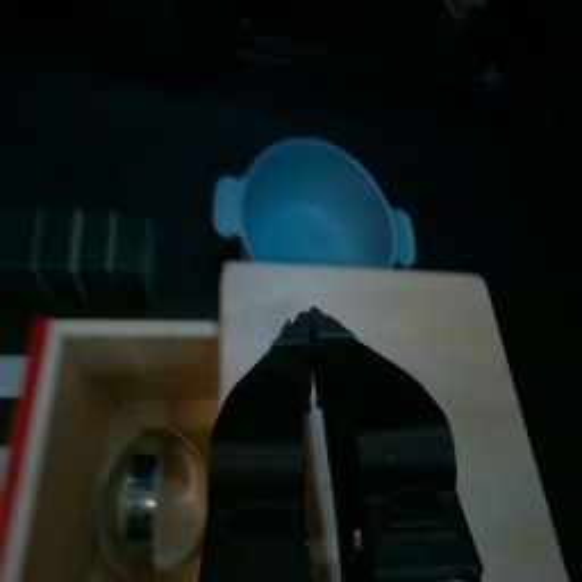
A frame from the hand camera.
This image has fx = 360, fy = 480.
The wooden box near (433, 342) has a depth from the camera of 0.18 m.
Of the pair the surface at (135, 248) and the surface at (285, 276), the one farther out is the surface at (135, 248).
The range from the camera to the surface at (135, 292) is 0.26 m.
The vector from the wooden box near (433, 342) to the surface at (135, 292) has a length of 0.20 m.
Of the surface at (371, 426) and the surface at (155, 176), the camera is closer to the surface at (371, 426).
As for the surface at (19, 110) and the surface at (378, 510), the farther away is the surface at (19, 110).
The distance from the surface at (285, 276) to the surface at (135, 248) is 0.13 m.
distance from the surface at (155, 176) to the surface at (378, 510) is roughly 0.32 m
